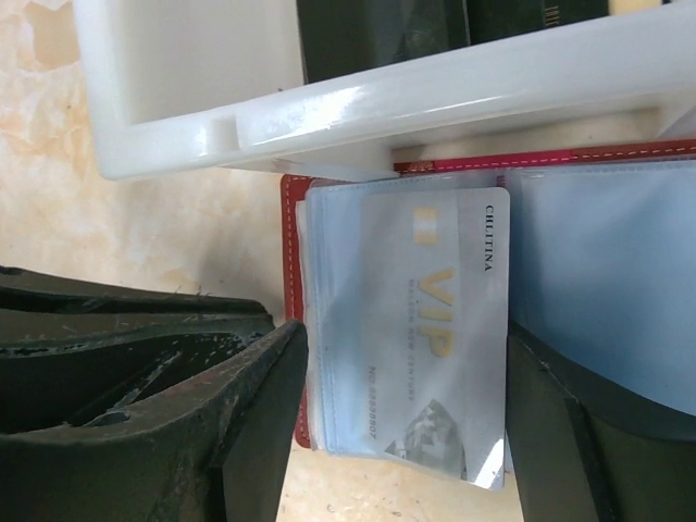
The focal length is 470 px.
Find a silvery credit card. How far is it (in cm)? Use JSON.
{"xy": [433, 233], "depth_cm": 13.9}
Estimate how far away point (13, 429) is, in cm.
11.7
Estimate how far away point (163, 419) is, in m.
0.074
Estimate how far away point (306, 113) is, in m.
0.083
